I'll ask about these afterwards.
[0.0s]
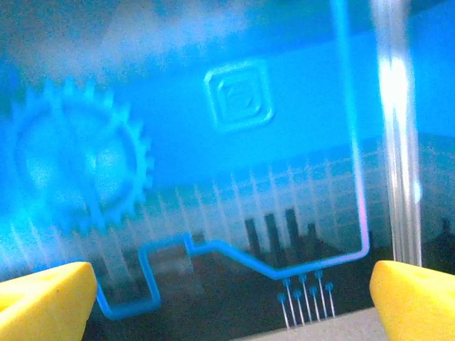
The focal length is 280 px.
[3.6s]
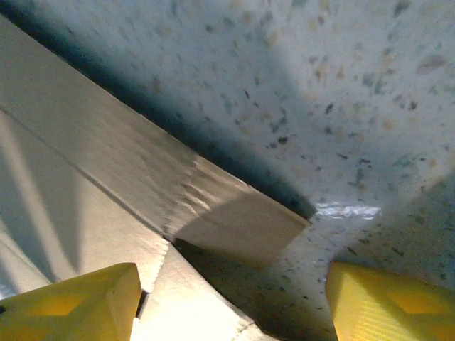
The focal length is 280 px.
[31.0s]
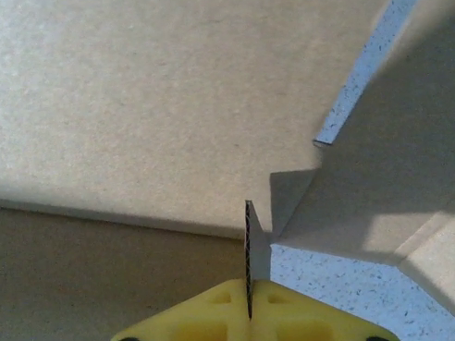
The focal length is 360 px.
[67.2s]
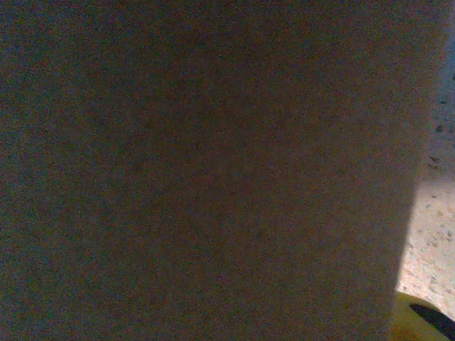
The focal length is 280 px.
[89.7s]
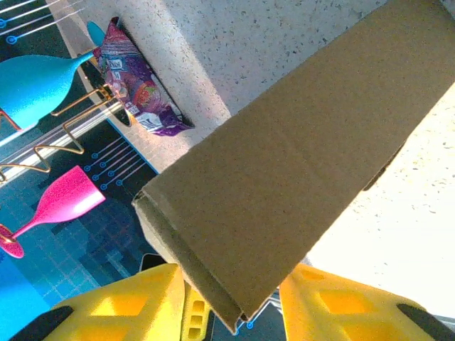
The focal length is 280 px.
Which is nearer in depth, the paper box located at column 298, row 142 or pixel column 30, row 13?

The paper box located at column 298, row 142, it seems.

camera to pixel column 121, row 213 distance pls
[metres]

Approximately 0.776 m.

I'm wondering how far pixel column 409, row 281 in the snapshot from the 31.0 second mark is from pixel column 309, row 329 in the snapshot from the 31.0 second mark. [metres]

It comes to 0.262 m.

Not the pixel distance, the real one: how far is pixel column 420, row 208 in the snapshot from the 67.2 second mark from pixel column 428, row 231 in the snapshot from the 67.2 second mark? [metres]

They're about 0.008 m apart.

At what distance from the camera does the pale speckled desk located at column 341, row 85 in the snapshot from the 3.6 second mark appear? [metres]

Roughly 0.063 m.

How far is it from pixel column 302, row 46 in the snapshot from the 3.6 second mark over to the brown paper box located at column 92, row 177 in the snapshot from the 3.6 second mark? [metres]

Around 0.099 m, point to point.

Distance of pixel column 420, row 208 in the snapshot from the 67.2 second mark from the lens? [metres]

Close to 0.093 m.

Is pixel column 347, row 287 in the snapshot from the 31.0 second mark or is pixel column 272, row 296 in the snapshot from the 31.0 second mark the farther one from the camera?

I think pixel column 347, row 287 in the snapshot from the 31.0 second mark.

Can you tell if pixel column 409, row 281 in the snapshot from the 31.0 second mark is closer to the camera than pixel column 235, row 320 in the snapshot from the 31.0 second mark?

No

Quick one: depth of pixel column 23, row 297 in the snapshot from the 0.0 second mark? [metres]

Around 0.069 m.

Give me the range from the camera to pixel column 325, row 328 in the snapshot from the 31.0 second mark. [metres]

That's 0.069 m.

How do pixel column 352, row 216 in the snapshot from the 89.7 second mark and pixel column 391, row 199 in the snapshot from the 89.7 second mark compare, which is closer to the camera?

Pixel column 391, row 199 in the snapshot from the 89.7 second mark, by the look of it.

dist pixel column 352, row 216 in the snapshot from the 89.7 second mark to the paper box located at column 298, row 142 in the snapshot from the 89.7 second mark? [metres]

They're about 0.195 m apart.

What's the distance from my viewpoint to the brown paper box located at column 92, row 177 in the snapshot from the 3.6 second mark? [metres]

0.119 m, roughly.

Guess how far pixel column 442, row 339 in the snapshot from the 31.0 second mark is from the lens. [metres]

About 0.286 m.

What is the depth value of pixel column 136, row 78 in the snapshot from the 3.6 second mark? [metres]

Around 0.091 m.

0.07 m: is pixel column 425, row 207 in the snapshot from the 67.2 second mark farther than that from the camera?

Yes

